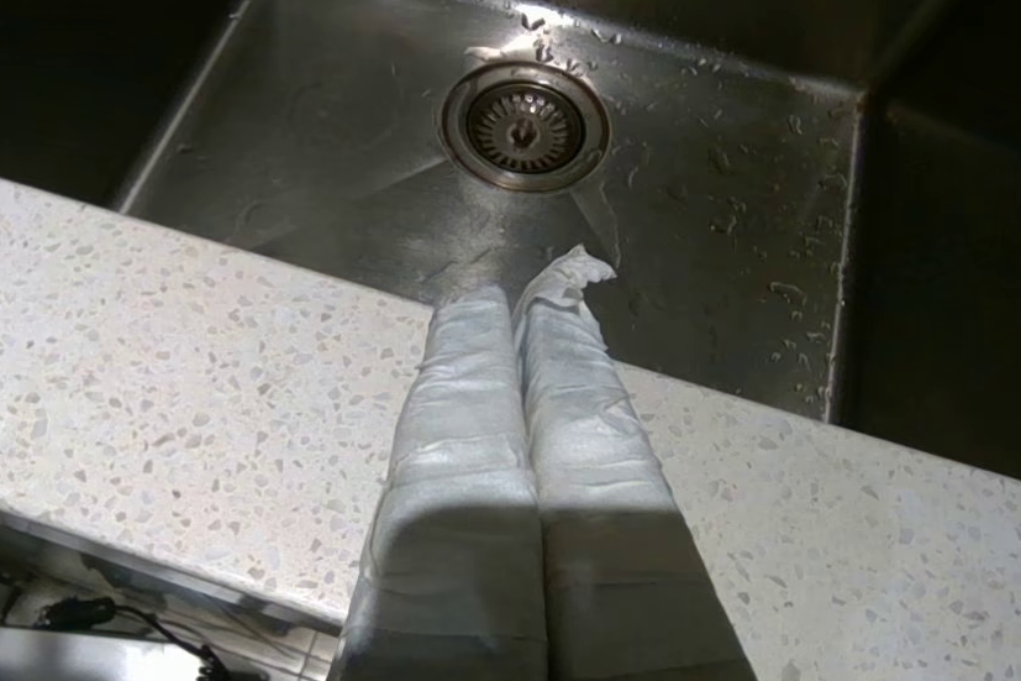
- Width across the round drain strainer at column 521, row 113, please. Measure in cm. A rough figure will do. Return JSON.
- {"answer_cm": 12}
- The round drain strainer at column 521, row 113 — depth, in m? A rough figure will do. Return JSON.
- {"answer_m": 0.61}
